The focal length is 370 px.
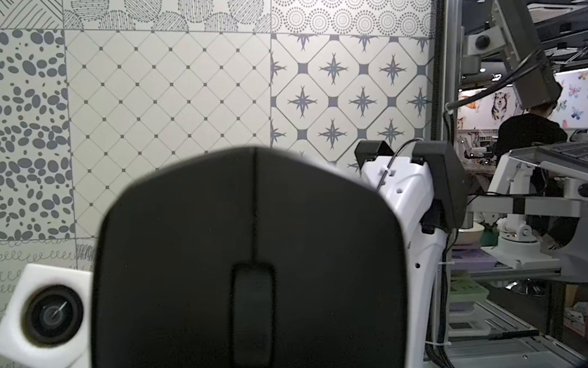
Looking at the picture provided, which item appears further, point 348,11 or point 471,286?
point 471,286

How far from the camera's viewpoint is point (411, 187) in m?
0.38

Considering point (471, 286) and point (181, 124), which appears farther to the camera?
point (471, 286)

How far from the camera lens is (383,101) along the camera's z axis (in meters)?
0.74

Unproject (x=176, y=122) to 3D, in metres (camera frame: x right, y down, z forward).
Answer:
(-0.215, -0.105, 0.648)

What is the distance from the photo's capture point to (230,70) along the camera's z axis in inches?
25.88

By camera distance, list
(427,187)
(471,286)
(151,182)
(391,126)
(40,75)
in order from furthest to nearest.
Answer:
(471,286), (391,126), (40,75), (427,187), (151,182)

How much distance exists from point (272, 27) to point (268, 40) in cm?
2.1

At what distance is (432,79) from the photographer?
761 mm

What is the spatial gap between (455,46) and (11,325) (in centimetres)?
78.3

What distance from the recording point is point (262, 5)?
65.5 cm

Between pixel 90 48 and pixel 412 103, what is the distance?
60.7 cm

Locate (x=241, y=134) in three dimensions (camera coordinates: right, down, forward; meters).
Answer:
(-0.101, -0.086, 0.679)

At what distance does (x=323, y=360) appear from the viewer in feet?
0.22

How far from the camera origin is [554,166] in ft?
1.86

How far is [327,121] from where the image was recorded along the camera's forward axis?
0.72 meters

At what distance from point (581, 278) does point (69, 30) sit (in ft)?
5.57
